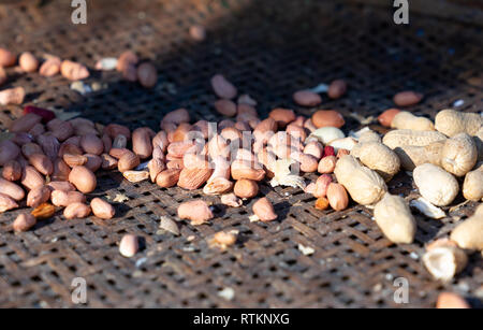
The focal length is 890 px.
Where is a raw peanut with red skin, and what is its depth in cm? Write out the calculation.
Location: (194, 212)
Endpoints: (178, 209), (211, 215)
Span in the image = sqrt((211 - 178)**2 + (215 - 209)**2) = 34 px
True span ~ 1.4 cm
Distance = focal length * true span / span in the image = 890 * 1.4 / 34 = 36.6 cm
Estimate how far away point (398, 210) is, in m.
0.353
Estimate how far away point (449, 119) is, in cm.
40.2
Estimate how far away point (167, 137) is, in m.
0.413
